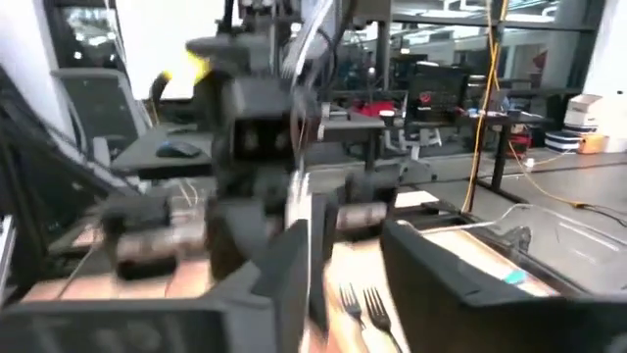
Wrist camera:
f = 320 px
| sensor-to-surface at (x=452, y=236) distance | 600 mm |
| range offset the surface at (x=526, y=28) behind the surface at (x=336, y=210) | 3935 mm |
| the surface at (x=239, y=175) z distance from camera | 201 mm |
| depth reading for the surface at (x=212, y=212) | 172 mm |
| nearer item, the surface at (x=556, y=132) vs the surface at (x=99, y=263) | the surface at (x=99, y=263) |
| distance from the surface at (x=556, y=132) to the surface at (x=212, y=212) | 5288 mm |
